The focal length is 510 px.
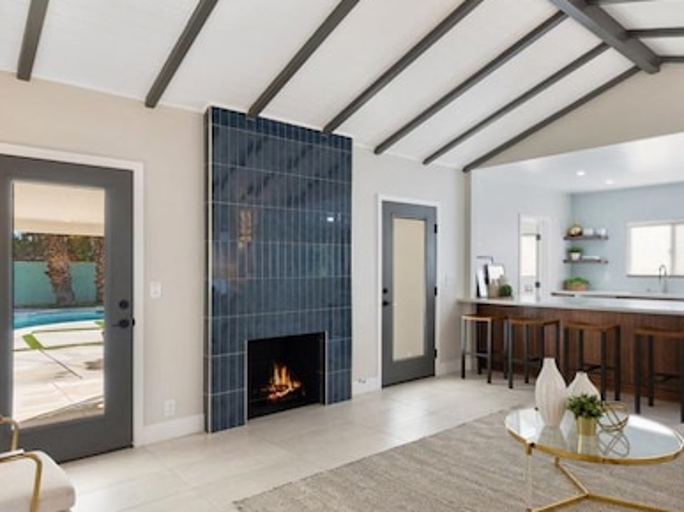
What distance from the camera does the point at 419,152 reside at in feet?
19.3

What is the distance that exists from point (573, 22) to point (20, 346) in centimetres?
479

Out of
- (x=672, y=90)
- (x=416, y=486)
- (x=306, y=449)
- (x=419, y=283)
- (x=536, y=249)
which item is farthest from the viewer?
(x=536, y=249)

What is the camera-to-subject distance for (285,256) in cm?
482

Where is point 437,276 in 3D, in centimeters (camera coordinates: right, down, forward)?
(120, 26, 633)

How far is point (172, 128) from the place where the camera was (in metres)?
4.24

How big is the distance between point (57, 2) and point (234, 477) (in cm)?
309

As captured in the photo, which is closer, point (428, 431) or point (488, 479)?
point (488, 479)

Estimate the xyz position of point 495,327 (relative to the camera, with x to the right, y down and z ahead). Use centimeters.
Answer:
(197, 91, 645)

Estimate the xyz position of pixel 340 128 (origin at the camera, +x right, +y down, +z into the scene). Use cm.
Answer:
(-1, -126, 510)

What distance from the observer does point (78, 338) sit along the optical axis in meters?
3.77

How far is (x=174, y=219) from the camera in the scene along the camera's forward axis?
167 inches

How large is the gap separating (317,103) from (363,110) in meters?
0.49

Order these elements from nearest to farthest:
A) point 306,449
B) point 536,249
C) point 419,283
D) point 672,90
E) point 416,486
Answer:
point 416,486 < point 306,449 < point 672,90 < point 419,283 < point 536,249

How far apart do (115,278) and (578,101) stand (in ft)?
15.9

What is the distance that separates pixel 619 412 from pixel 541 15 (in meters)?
2.98

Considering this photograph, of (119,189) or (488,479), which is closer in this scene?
(488,479)

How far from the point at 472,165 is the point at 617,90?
1.85 meters

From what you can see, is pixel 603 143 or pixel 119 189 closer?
pixel 119 189

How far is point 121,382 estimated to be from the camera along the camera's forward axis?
3.94 meters

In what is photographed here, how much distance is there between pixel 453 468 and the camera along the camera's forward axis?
3.44 metres

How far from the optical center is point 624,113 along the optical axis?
5.11 m

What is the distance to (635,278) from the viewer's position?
25.5 feet
